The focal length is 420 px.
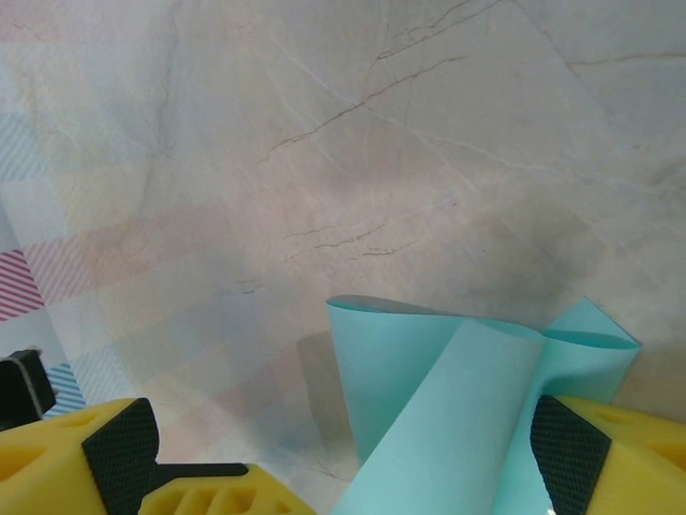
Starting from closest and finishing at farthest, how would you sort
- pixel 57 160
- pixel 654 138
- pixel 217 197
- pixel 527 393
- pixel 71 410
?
pixel 654 138
pixel 527 393
pixel 217 197
pixel 57 160
pixel 71 410

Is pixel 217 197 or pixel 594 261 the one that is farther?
pixel 217 197

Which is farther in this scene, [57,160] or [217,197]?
[57,160]

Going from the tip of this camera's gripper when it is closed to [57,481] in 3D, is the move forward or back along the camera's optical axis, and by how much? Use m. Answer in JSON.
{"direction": "back", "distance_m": 0.029}

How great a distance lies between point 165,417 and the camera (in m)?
0.312

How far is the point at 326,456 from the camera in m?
0.165

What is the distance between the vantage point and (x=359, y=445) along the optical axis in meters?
0.144

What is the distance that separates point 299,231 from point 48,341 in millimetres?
632

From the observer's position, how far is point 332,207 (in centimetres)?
11.7

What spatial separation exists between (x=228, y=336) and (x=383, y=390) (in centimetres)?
9.1

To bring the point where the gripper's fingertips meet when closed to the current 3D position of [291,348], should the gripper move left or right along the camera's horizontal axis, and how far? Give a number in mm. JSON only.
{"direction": "left", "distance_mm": 19}

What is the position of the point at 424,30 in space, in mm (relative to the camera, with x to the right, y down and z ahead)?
(17, -45, 83)

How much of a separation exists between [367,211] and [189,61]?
0.282 ft

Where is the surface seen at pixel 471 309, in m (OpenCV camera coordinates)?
(0.031, 0.012, 0.097)

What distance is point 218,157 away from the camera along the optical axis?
14.8cm

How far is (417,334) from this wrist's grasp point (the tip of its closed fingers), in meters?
0.030

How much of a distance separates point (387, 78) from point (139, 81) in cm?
12.4

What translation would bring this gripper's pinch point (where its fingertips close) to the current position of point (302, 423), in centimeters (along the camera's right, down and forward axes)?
(-1.6, 3.1, 7.7)

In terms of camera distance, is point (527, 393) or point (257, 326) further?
point (257, 326)

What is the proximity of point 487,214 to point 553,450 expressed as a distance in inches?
1.97

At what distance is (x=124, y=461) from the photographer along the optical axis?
0.082m

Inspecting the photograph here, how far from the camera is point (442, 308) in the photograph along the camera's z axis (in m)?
0.102

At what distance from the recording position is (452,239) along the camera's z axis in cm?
9.4

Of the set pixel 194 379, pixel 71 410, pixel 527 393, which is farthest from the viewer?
pixel 71 410

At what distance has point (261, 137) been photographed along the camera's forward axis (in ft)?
0.421

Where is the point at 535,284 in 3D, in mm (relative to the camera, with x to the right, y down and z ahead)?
(40, 5, 84)

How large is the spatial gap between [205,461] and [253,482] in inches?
6.81
